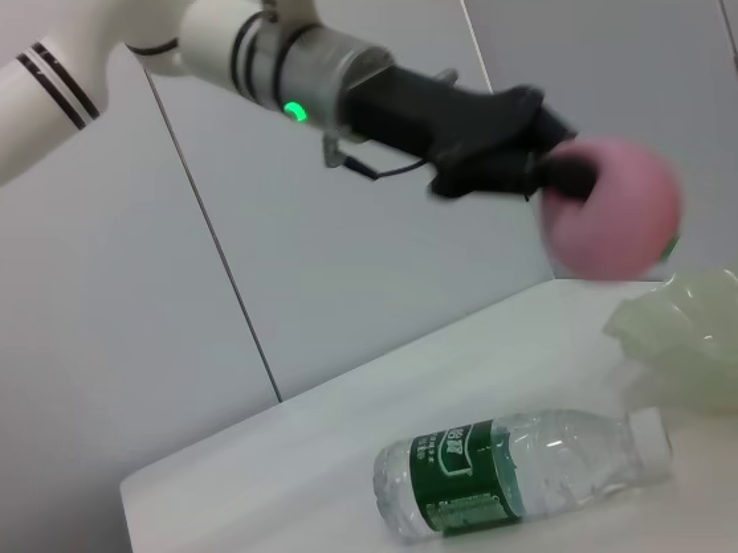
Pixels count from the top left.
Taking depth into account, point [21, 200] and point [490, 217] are 56 cm apart.
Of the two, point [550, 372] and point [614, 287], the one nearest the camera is point [550, 372].
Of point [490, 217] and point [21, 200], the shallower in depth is point [21, 200].
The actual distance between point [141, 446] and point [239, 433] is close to 12 cm.
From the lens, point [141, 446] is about 94 cm away.
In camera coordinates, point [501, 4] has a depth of 95 cm.
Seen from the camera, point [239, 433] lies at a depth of 91 cm.
